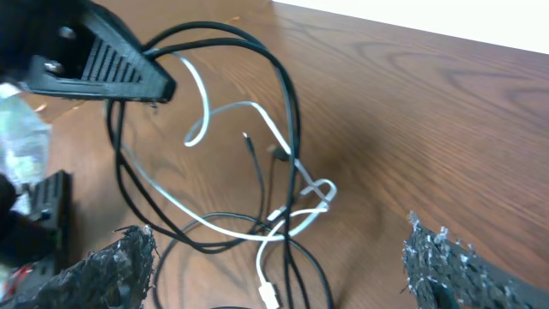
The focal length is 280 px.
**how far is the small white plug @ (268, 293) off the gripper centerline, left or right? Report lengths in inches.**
0.2 in left.

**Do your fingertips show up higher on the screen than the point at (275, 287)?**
Yes.

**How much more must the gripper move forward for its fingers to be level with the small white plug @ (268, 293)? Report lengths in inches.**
Approximately 5.1 in.

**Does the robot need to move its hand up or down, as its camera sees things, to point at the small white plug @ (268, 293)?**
Down.

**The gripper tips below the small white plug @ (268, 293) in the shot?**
No.

